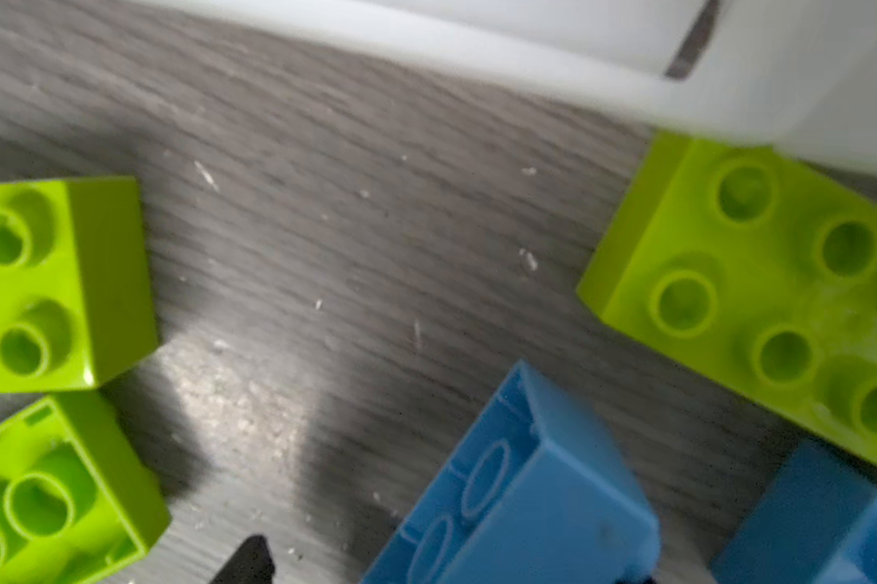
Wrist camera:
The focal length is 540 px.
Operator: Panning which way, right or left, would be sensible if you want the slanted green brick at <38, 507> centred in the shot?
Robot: Left.
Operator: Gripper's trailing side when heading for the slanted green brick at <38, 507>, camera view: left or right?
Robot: Right.
